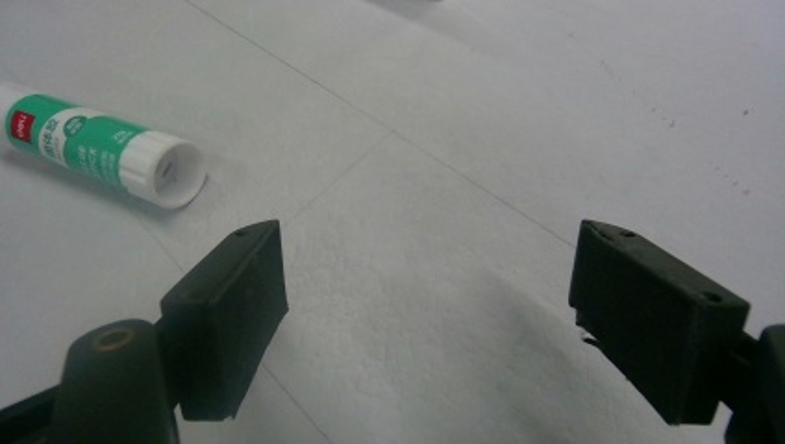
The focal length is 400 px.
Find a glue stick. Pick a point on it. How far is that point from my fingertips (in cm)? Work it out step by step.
Where the fingertips would meet: pixel (423, 245), depth ~ 11.2 cm
Glue stick: pixel (143, 161), depth ~ 13.3 cm
Ahead = object depth - fingertip depth = 13.3 - 11.2 = 2.1 cm
Right of the fingertips ~ -9.2 cm
Down from the fingertips ~ -2.6 cm
Total distance = sqrt(ahead**2 + right**2 + down**2) = sqrt(2.1**2 + (-9.2)**2 + (-2.6)**2) = 9.8 cm
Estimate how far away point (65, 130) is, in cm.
14.2
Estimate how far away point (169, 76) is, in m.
0.192
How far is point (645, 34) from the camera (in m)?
0.190
